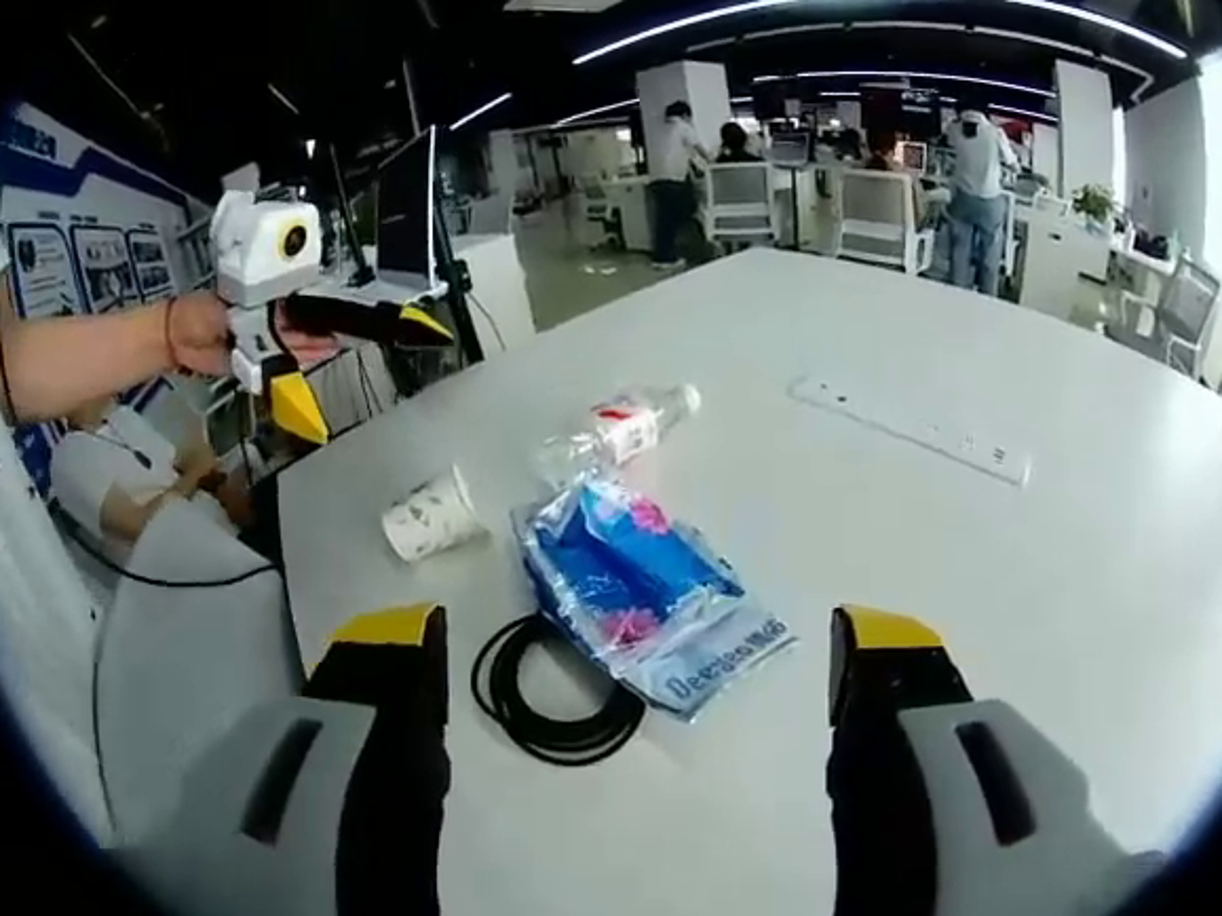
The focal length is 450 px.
If the small bottle located at (621,427) and the white power strip traded places in a tray, with the small bottle located at (621,427) moving to where the white power strip is, which way in the image would the small bottle located at (621,427) move, right or left?
right
If the image's left-right axis were reversed, which side of the small bottle located at (621,427) would the white power strip be on: left or right?
left
Does the blue tissue pack fail to be nearer the camera than the small bottle located at (621,427)?
no
To make 'the small bottle located at (621,427) is ___ the camera than the blue tissue pack' true, which would you put in the blank, closer to or farther from?
farther from
Were the blue tissue pack and the white cup swapped, would the camera then see the blue tissue pack to the left or right of the white cup?
left
Which word should not go in the gap of 'in real life, the blue tissue pack is ___ than the white cup', smaller or bigger?
smaller
